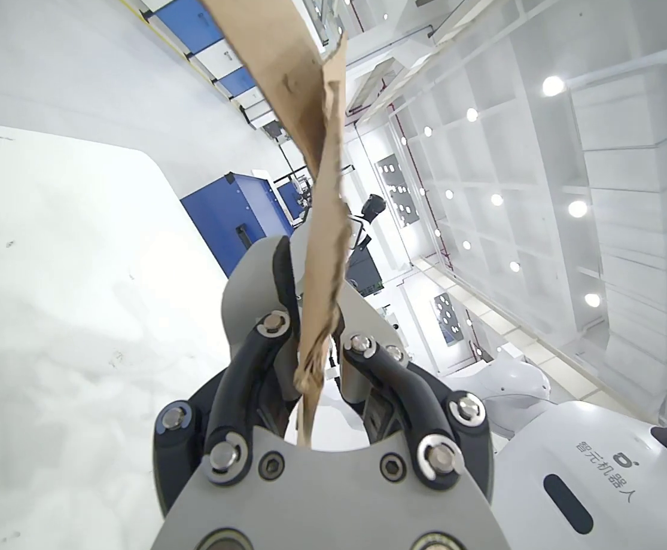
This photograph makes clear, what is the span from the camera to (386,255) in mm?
7165

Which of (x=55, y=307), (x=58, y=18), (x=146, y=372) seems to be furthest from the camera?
(x=58, y=18)

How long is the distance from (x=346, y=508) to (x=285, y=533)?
12mm

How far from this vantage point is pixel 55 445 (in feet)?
0.78

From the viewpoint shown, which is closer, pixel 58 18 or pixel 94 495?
pixel 94 495

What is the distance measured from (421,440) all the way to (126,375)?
402mm

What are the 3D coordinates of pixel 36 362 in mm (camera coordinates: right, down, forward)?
(-282, 84, 252)

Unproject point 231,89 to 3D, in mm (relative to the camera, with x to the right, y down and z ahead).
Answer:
(-2109, -3812, 5650)

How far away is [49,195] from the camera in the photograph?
1.109 ft

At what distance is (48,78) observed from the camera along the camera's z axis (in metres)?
1.32

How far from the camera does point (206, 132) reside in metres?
3.64

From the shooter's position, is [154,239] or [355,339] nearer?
[355,339]

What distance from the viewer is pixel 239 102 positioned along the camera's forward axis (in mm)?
6194

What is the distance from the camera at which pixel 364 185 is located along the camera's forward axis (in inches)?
278.84

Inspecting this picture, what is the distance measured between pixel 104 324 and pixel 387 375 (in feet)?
1.32

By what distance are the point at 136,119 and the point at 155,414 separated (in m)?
2.51

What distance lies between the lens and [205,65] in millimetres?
4665

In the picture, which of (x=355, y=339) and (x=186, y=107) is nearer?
(x=355, y=339)

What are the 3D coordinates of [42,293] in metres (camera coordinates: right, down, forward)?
(-0.310, 0.020, 0.284)

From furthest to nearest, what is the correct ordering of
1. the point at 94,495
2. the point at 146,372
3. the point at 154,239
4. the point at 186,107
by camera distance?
the point at 186,107
the point at 154,239
the point at 146,372
the point at 94,495

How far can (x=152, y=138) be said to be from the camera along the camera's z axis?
2.16 meters

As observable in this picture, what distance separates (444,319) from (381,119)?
5.25 meters

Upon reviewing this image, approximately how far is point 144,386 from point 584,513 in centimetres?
53.4
